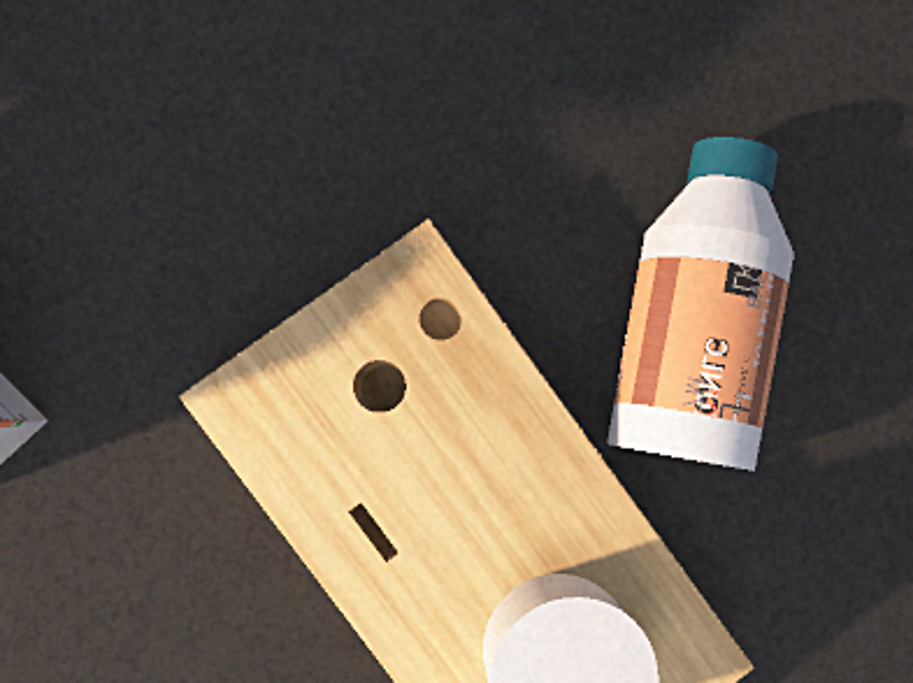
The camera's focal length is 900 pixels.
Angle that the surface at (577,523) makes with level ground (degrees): 0
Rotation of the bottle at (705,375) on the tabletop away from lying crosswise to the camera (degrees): 79
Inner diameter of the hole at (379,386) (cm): 2
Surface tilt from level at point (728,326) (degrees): 2
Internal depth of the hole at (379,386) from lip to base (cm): 3
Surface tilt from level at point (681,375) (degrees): 25
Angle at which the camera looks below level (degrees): 85
